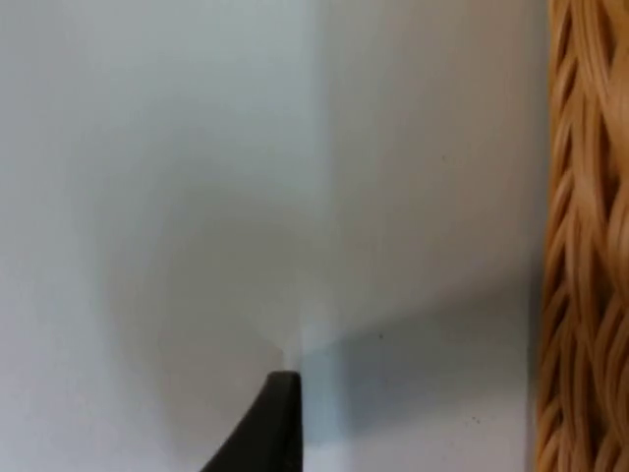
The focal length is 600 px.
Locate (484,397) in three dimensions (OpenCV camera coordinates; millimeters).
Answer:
(38, 35, 139)

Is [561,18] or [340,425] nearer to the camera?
[561,18]

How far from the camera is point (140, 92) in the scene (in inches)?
4.14

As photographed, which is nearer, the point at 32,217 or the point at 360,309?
the point at 32,217

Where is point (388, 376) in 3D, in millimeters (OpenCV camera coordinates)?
(15, 28, 131)

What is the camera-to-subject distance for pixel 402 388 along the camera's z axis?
0.133m

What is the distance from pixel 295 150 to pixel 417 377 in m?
0.057

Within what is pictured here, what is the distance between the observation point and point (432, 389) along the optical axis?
0.136 meters

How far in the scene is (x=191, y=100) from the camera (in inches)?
4.26

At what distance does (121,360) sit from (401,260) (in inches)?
2.32

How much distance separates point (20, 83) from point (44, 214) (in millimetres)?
22

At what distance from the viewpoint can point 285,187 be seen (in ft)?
0.382

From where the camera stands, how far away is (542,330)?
0.129 meters

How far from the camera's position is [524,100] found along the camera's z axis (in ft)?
0.414

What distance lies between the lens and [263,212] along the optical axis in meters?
0.116

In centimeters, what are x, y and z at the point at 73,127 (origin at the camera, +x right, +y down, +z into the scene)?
(-4.1, -2.0, 10.3)

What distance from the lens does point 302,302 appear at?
122 millimetres

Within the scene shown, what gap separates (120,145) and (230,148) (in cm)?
1.9

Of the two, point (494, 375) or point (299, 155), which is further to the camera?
point (494, 375)

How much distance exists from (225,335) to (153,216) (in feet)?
0.089

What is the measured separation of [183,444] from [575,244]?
0.084 metres
